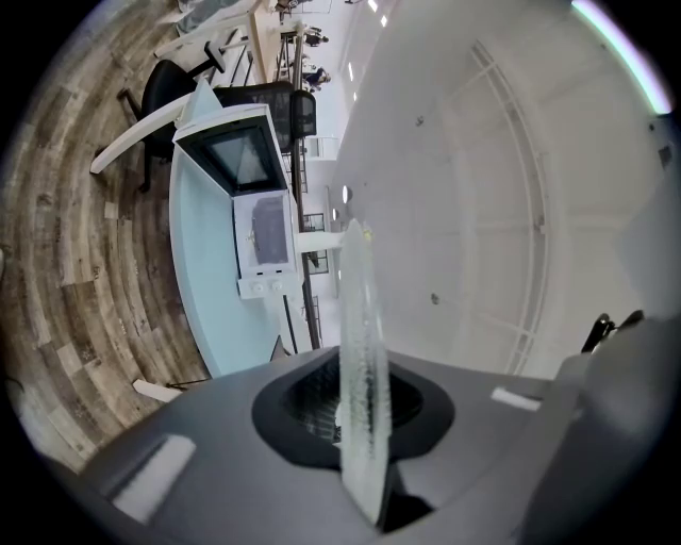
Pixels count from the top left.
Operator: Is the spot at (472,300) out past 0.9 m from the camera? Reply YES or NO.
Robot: YES
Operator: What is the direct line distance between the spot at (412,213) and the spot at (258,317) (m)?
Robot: 3.62 m
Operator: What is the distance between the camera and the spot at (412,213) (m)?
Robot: 3.37 m
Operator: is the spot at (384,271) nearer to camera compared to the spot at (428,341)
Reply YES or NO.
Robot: NO
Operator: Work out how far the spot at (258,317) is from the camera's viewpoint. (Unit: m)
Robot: 0.78 m
